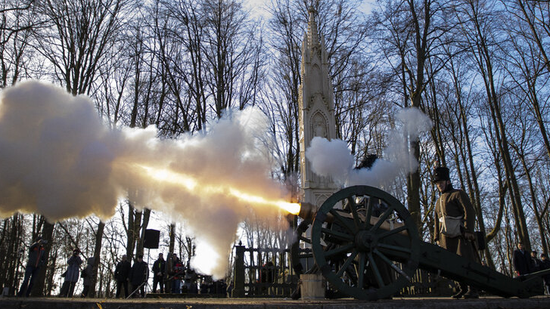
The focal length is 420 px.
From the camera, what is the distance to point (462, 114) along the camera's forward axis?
22.6m

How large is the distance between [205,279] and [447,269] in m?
15.2

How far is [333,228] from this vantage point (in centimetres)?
795

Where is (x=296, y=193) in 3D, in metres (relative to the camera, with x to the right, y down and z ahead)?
(1.02, 1.78, 19.52)

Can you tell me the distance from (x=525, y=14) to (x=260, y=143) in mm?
10917

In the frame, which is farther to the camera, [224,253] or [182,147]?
[224,253]

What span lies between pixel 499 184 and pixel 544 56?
9.24m

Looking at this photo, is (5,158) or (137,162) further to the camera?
(137,162)

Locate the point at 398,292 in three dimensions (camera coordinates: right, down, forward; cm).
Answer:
(222, 248, 763)

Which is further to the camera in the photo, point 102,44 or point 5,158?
point 102,44

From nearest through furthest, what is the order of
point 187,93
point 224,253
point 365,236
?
point 365,236 → point 224,253 → point 187,93

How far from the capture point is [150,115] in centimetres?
2372

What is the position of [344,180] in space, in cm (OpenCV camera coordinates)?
(294, 112, 1781)

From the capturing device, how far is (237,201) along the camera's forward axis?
10.3 meters

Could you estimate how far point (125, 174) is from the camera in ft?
31.5

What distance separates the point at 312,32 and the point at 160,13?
319 inches

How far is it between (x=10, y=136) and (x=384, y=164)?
14.9m

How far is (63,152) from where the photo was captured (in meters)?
8.79

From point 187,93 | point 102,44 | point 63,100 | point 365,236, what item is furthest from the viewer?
point 187,93

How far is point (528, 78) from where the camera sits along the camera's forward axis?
1261 centimetres

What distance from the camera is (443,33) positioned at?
18.4 meters

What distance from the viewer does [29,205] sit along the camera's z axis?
8826 millimetres

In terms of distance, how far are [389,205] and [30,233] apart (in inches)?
1482
